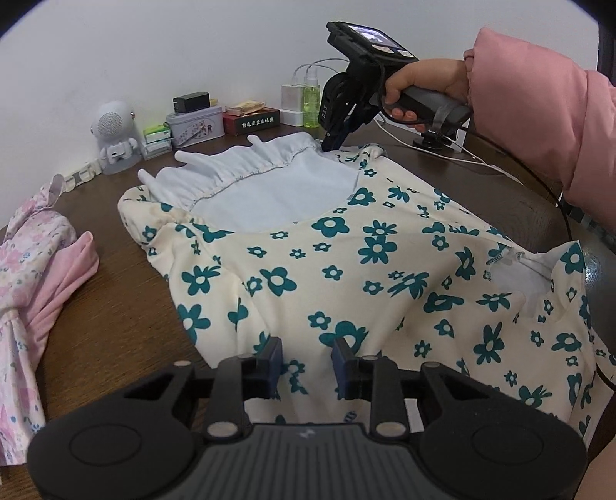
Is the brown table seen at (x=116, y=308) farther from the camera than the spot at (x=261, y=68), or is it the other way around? the spot at (x=261, y=68)
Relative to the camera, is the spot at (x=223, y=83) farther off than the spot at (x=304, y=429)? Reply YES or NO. YES
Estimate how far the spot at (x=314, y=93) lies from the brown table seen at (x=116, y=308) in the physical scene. ~510mm
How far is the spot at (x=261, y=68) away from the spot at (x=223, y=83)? ~95mm
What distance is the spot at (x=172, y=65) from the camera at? ~399mm
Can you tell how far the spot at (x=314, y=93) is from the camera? ~484mm
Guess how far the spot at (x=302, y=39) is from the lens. ~505mm
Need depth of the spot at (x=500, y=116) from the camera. ~180mm
